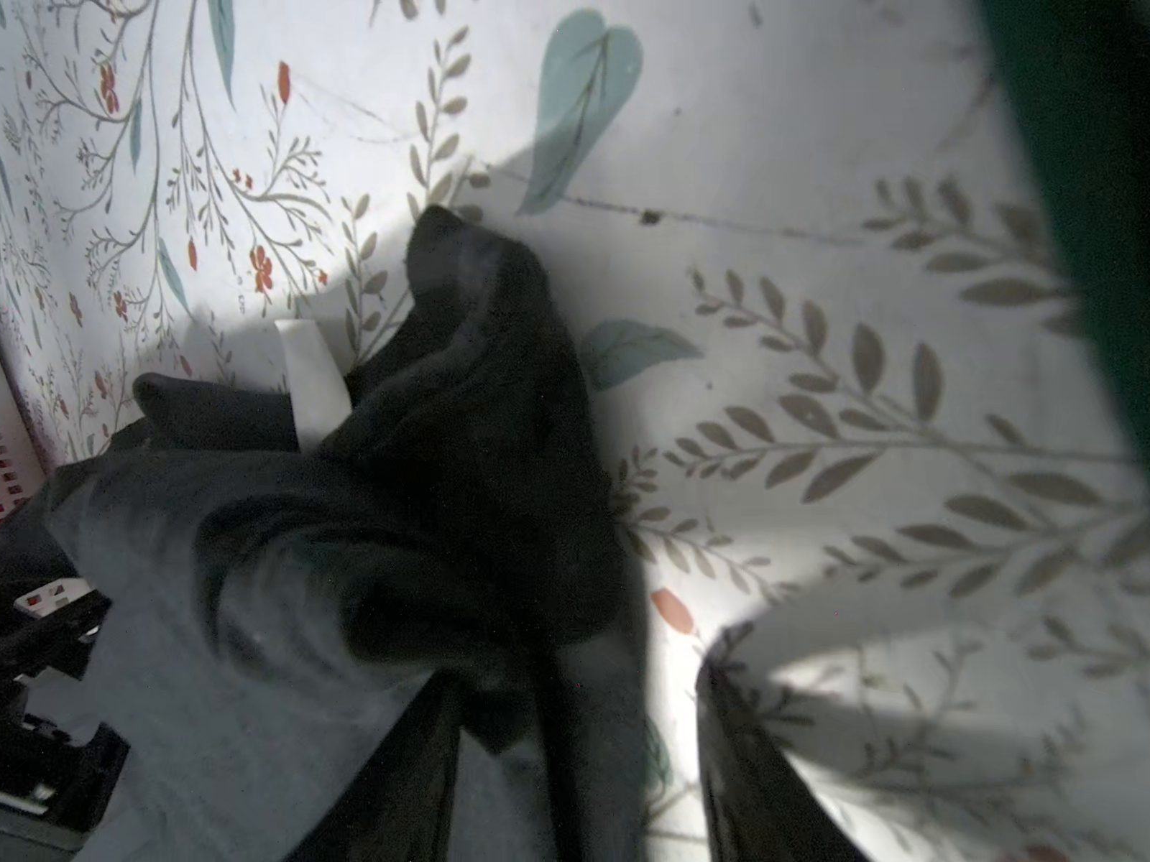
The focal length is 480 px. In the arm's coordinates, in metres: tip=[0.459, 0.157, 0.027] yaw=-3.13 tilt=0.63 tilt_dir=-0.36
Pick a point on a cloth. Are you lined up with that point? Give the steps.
Cloth: at (1146, 253)
Going straight down, the gripper lands at: (586, 680)
Gap right in the image ≈ 0.065 m
Gap up in the image ≈ 0.076 m
Image right, in the arm's axes = (cos(yaw), sin(yaw)) = (cos(-3.13), sin(-3.13)) = (-1.000, -0.012)
Image up, in the arm's axes = (-sin(yaw), cos(yaw)) = (0.012, -1.000)
Move = gap right × image right + gap up × image up = 0.065 × (-1.000, -0.012) + 0.076 × (0.012, -1.000) = (-0.064, -0.077) m
New position = tip + move = (0.459, 0.157) + (-0.064, -0.077) = (0.395, 0.080) m
Distance to move = √((-0.064)² + (-0.077)²) = 0.100 m
Lined up (within 0.02 m)? 0.100 ≥ 0.02, so no
